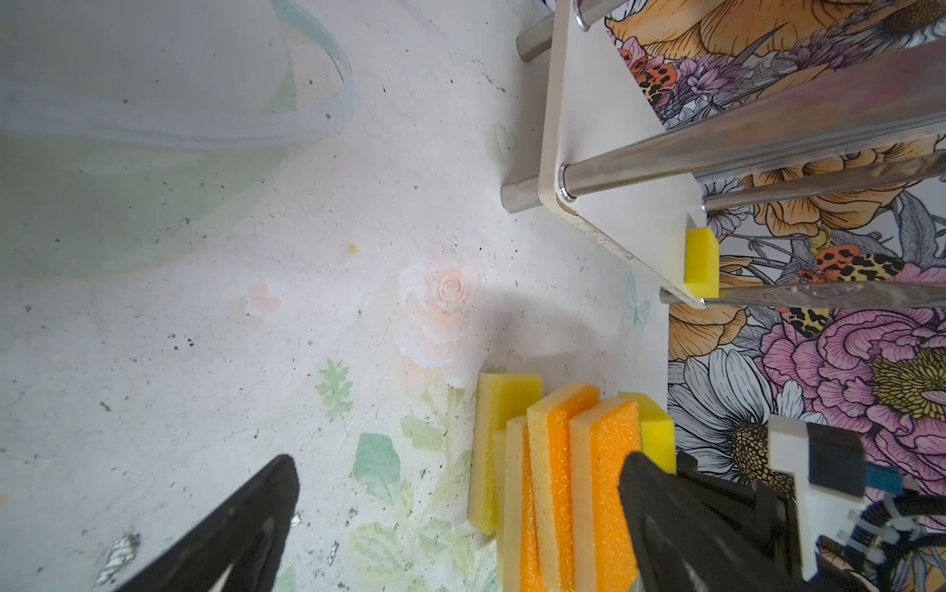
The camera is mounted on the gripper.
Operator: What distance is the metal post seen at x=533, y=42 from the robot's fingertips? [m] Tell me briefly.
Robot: Something like 0.378 metres.
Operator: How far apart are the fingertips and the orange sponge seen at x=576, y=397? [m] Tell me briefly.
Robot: 0.166 metres.
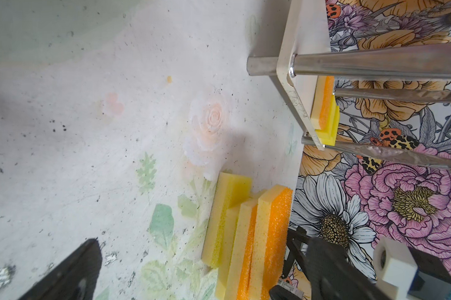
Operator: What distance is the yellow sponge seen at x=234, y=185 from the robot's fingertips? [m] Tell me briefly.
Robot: Something like 0.195 metres.
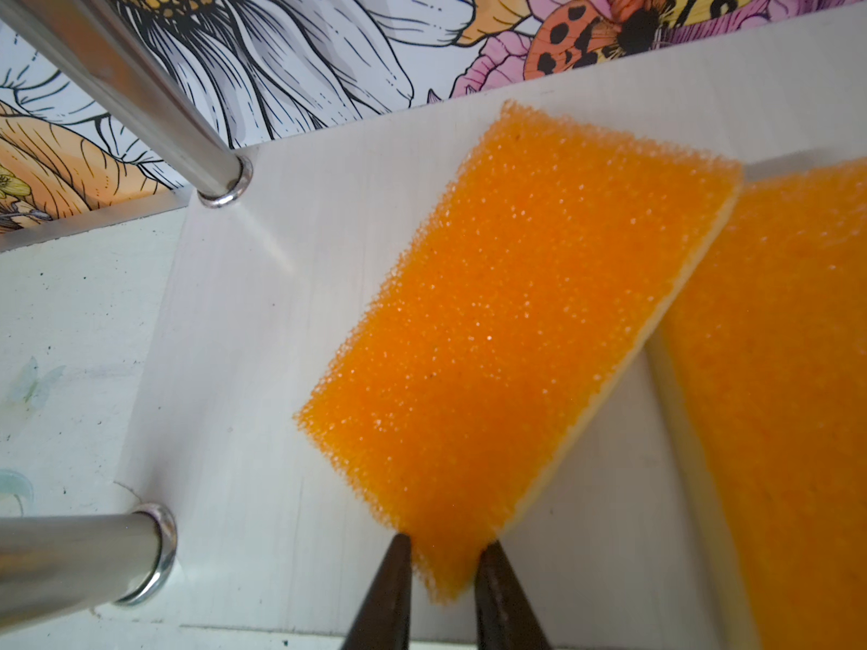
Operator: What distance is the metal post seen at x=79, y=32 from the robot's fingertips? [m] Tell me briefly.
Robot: Something like 0.194 metres.
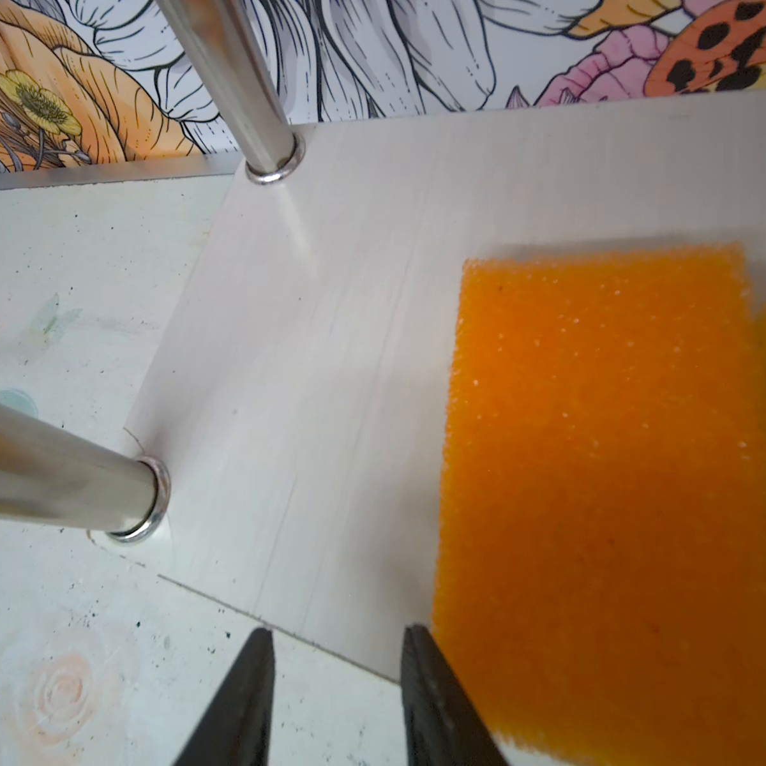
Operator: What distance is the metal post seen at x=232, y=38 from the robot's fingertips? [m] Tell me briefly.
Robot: Something like 0.191 metres.
